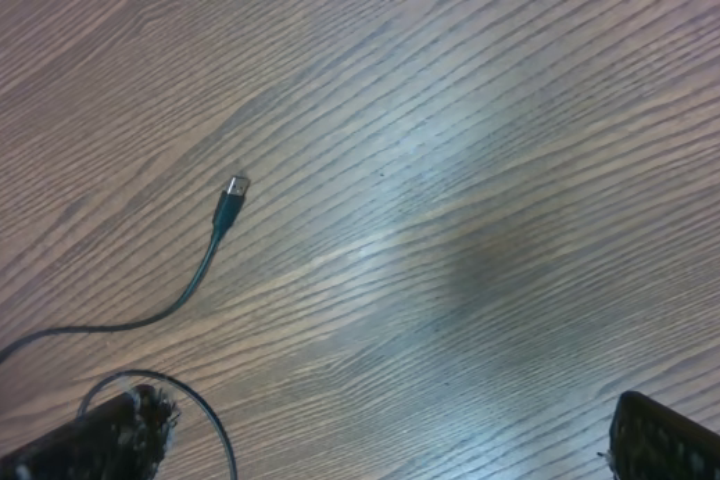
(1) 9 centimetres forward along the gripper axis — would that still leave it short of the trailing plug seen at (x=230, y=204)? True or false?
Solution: true
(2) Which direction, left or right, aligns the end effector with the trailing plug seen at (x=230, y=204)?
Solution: To center on the trailing plug seen at (x=230, y=204), the arm must translate left.
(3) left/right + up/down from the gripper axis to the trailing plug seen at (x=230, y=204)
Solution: The in-plane displacement from the gripper axis to the trailing plug seen at (x=230, y=204) amounts to 11.9 centimetres left and 3.4 centimetres down.
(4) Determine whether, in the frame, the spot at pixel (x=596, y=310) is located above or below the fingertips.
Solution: The spot at pixel (x=596, y=310) appears above the fingertips in the frame.
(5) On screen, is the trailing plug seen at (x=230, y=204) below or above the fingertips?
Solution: In the image, the trailing plug seen at (x=230, y=204) is above the fingertips.
